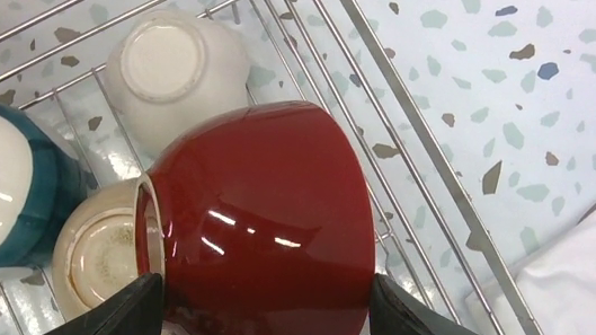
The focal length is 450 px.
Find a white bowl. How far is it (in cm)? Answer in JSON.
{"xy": [178, 72], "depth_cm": 26.0}
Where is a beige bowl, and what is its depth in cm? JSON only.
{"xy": [94, 256], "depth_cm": 22.9}
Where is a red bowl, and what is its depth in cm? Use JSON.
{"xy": [254, 217], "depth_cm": 13.8}
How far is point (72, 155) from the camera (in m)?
0.323
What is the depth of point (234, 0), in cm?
32.7
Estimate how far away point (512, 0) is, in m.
0.325
